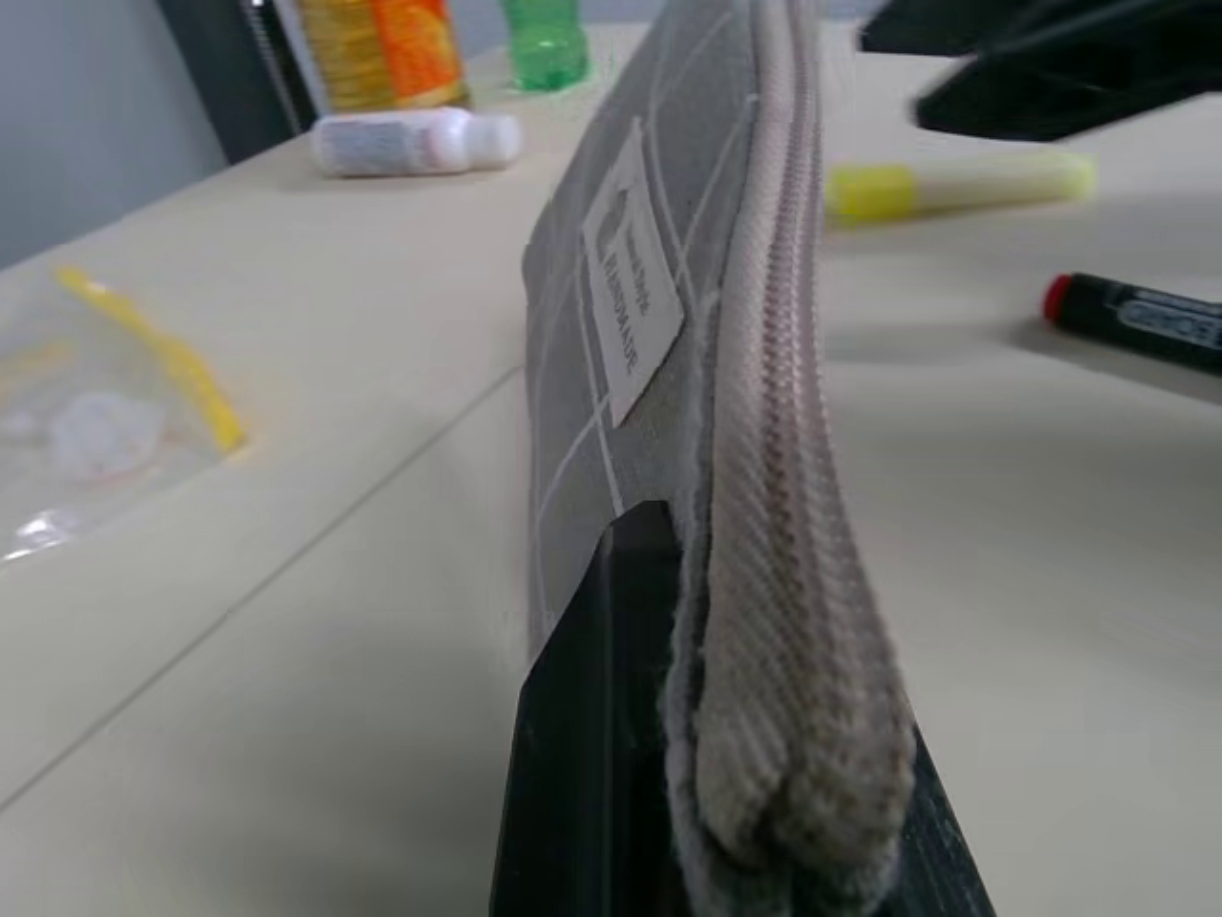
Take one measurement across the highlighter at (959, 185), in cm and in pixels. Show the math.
Physical size ≈ 2.2 cm
Endpoints: (958, 162), (961, 210)
Size in pixels = √((961 − 958)² + (210 − 162)²) = 48 px
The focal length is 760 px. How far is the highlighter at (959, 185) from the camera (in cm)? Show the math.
Distance from the camera = focal length × physical size ÷ size in pixels = 760 × 2.2 ÷ 48 = 34.8 cm
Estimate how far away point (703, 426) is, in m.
0.073
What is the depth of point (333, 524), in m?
0.243
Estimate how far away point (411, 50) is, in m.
0.502
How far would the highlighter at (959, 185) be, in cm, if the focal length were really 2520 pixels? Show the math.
Distance from the camera = focal length × physical size ÷ size in pixels = 2520 × 2.2 ÷ 48 = 115.5 cm
